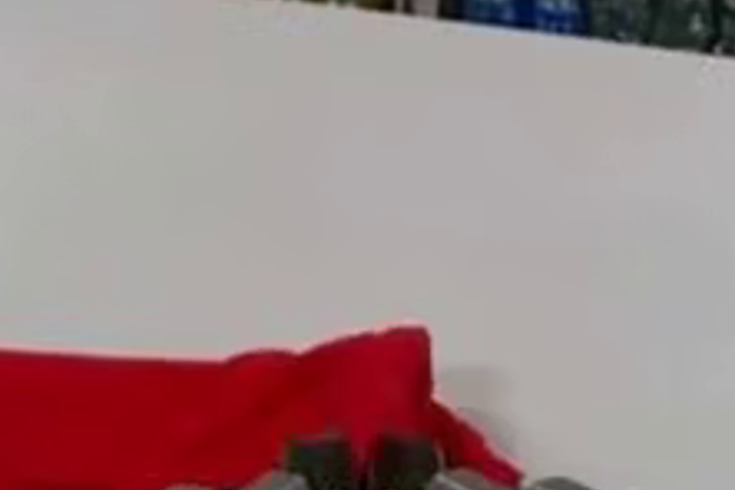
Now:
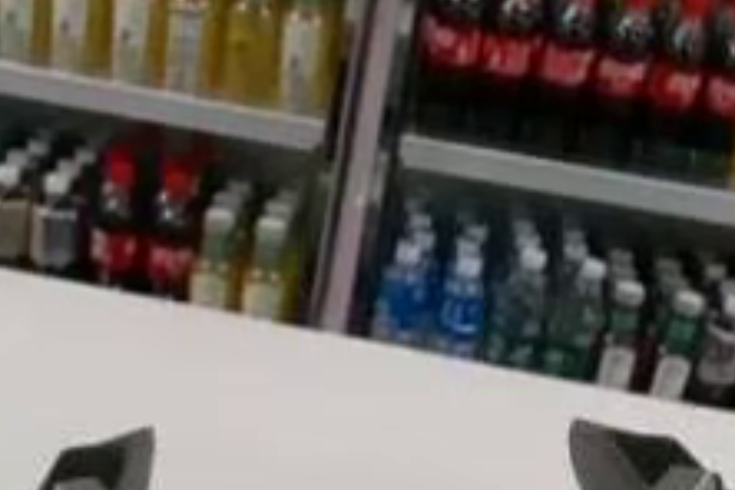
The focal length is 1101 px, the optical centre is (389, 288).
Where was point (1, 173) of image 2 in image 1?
out of view
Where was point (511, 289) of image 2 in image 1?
[610, 2]
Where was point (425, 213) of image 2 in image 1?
out of view
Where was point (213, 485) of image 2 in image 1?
[281, 182]
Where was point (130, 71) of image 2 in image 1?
out of view
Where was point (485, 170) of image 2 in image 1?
out of view
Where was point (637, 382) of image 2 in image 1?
out of view
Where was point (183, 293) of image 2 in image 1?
hidden
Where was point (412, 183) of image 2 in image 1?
out of view
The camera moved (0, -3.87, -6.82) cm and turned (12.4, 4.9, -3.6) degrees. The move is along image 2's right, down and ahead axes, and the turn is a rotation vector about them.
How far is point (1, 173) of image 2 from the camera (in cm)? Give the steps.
Match in image 1: out of view, so can't triangulate
Depth by eye ≈ 142.9 cm
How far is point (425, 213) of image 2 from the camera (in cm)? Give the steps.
Match in image 1: out of view, so can't triangulate
Depth by eye ≈ 160.8 cm
